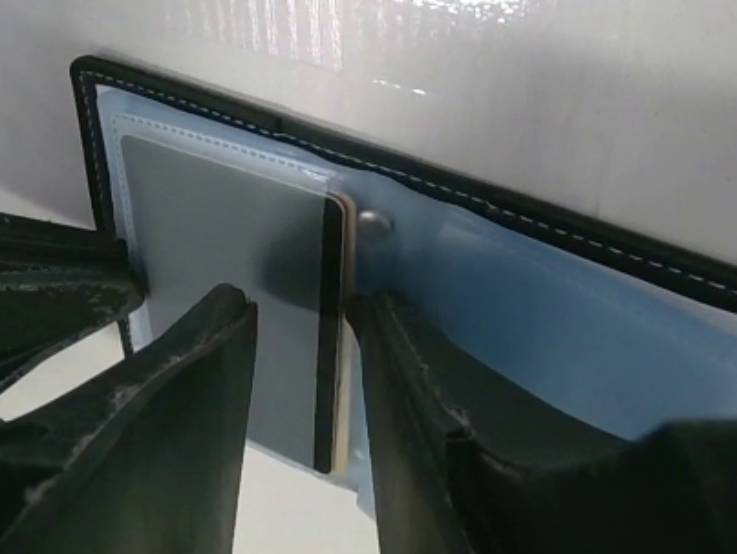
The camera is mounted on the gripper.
Which is the far one, the point at (225, 6) or the point at (300, 532)? Answer: point at (300, 532)
how far away is the point at (300, 532) from the point at (701, 366)
Use centimetres. Just the number. Answer: 15.3
How far is the point at (650, 194) from me, looking through this camera? Use centimetres. Just the number. Answer: 11.3
Say the depth of the point at (701, 366). Use centimetres. Just the number. Answer: 12.1
Is the point at (395, 423) more remote from the camera than the point at (355, 434)? Answer: no
Checking: how far is the point at (591, 454) from my camera right now? Use centimetres. Just the number. Answer: 6.7
